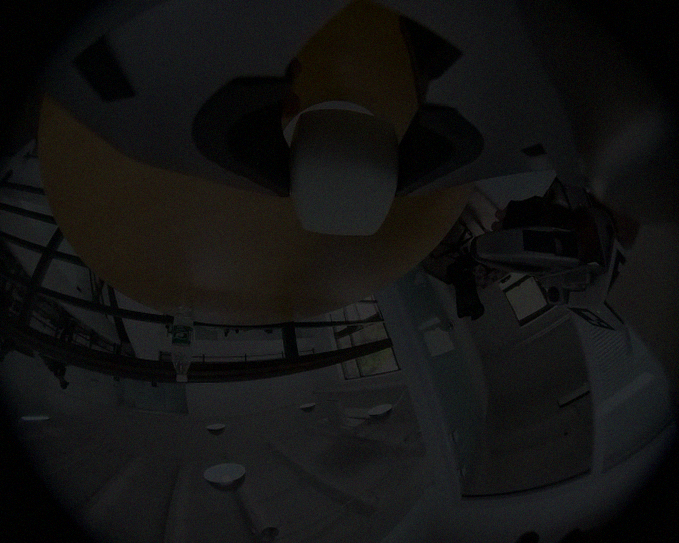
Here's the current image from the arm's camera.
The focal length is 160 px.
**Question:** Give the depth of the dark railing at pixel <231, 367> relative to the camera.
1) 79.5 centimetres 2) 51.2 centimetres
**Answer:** 2

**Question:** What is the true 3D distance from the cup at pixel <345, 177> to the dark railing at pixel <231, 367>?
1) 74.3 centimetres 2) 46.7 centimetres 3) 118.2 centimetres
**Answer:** 1

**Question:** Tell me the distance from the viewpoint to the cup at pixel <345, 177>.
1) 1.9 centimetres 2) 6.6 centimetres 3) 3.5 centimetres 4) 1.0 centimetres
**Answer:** 2

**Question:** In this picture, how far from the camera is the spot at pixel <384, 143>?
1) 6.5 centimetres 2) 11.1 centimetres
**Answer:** 1

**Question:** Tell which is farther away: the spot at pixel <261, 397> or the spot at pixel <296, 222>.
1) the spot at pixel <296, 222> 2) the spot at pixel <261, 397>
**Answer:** 2

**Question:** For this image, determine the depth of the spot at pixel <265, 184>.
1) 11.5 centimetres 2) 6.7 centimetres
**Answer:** 2

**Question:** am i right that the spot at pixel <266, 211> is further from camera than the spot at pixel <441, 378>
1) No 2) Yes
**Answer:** 1

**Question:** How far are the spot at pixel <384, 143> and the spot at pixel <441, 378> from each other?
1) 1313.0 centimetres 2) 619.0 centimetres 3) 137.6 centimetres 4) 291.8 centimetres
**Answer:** 3

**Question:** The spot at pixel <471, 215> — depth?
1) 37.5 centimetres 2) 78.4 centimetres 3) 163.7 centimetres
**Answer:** 3

